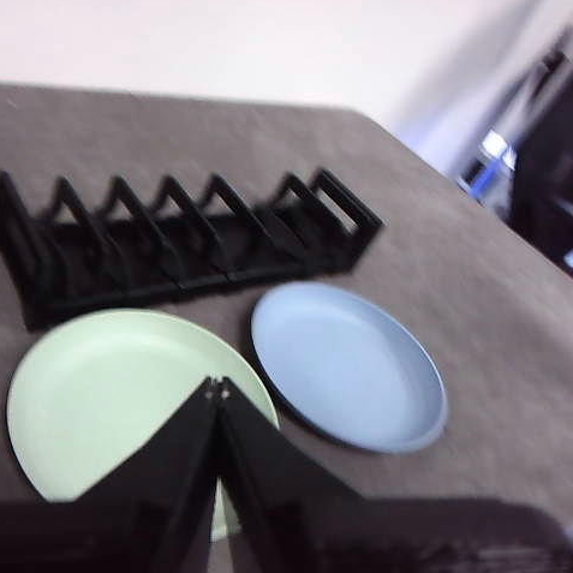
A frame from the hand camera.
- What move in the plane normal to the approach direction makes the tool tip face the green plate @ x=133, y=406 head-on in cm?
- left: 6.5cm, then down: 16.7cm
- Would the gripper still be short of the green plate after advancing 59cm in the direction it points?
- no
